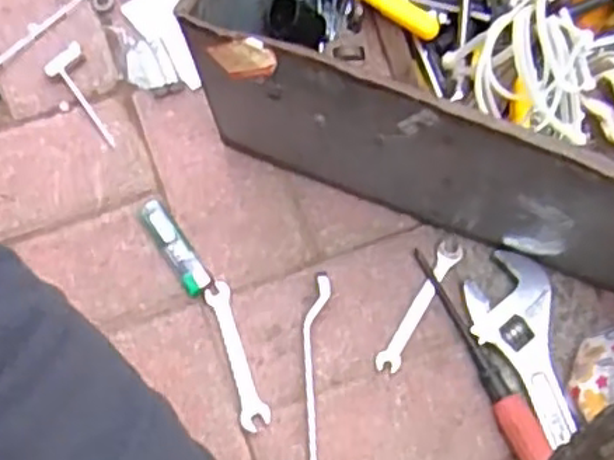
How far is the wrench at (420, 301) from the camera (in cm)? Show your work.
Edge pixels: (456, 241), (380, 373)
Real span parallel to the image plane: about 12.3 cm
Span in the image = sqrt((456 - 380)^2 + (373 - 241)^2) = 152 px
Focal length: about 800 px
Distance = focal length * real span / span in the image = 800 * 12.3 / 152 = 64.7 cm
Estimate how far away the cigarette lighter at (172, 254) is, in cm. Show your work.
Edge pixels: (146, 202), (204, 295)
Real span parallel to the image plane: about 8.9 cm
Span in the image = sqrt((204 - 146)^2 + (295 - 202)^2) = 110 px
Distance = focal length * real span / span in the image = 800 * 8.9 / 110 = 64.7 cm
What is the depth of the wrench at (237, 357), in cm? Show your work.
Edge pixels: (216, 281), (259, 432)
Real span parallel to the image plane: about 12.4 cm
Span in the image = sqrt((259 - 216)^2 + (432 - 281)^2) = 157 px
Distance = focal length * real span / span in the image = 800 * 12.4 / 157 = 63.2 cm
